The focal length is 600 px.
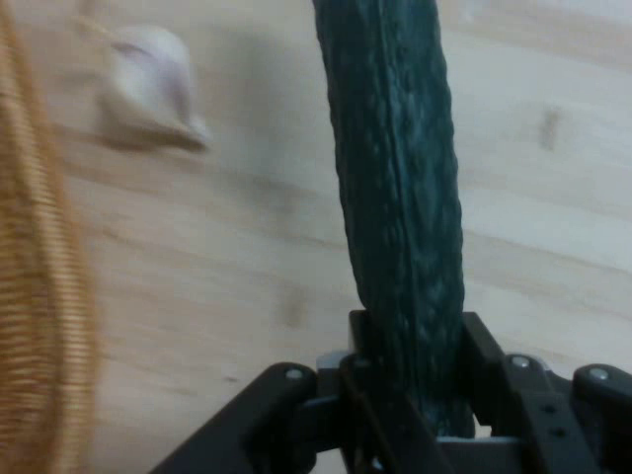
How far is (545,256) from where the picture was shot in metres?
0.298

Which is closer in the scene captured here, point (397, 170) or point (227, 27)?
point (397, 170)

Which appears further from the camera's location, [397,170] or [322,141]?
[322,141]

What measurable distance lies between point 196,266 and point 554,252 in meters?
0.179

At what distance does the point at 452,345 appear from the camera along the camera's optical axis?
0.160m

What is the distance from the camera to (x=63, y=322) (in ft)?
0.887

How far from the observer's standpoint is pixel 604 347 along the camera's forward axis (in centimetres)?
29.7

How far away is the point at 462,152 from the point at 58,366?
0.215 metres

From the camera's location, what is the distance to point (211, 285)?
0.305 m

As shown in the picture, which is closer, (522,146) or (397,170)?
(397,170)

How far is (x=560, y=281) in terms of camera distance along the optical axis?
0.976ft

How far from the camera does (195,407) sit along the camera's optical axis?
0.305 metres

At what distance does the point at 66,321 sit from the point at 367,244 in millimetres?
174

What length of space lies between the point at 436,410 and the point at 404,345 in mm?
20

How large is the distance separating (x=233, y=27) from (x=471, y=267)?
0.169m

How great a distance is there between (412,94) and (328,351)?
182 millimetres

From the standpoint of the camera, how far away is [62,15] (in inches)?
12.00

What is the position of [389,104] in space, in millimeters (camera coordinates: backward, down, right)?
(-146, -32, 18)

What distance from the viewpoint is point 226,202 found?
30.4cm

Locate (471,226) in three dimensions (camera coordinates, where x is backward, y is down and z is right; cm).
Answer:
(-29.8, -0.5, 7.7)

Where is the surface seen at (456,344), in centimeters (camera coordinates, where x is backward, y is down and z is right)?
(-16.0, 2.9, 3.7)
